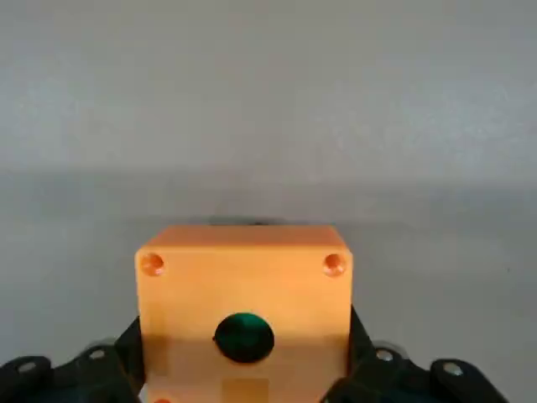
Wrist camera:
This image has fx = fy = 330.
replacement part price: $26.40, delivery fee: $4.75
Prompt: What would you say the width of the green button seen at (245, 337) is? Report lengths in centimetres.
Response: 2.3 centimetres

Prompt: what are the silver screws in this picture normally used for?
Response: they're normally used to fasten parts together.

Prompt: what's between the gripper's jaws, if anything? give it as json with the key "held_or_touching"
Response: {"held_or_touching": "orange box with a dark green circle on its front"}

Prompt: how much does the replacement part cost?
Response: the replacement part costs $26.40.

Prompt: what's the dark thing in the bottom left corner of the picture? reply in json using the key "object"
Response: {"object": "black gripper finger"}

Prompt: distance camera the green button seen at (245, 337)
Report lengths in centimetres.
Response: 12.2 centimetres

